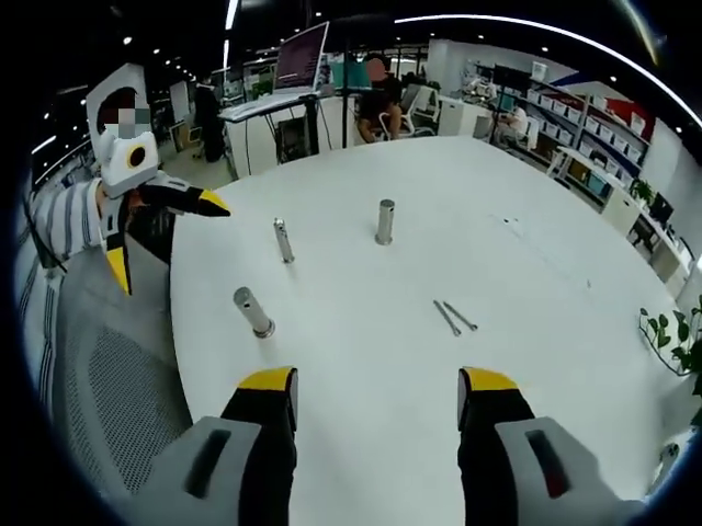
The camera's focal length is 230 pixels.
The camera sees the point at x=472, y=388 at a depth of 8.2 centimetres.
The depth of the point at x=338, y=412 is 18.2 centimetres.
The point at x=195, y=207 appears at a camera distance of 22.0 centimetres.
In this image, the depth of the point at x=499, y=283 is roughly 29.1 centimetres.
